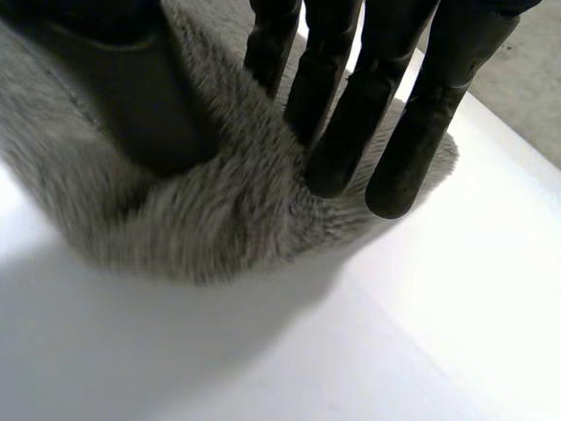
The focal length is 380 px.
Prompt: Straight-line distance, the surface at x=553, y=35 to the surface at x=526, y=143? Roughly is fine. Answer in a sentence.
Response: A straight line from the surface at x=553, y=35 to the surface at x=526, y=143 would be 6 inches long.

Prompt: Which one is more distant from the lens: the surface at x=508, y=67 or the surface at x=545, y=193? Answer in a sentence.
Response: Between the surface at x=545, y=193 and the surface at x=508, y=67, the one that lies farther from the camera is the surface at x=508, y=67.

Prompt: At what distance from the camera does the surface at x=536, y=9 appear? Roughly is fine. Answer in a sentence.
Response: The camera is separated from the surface at x=536, y=9 by 20 inches.

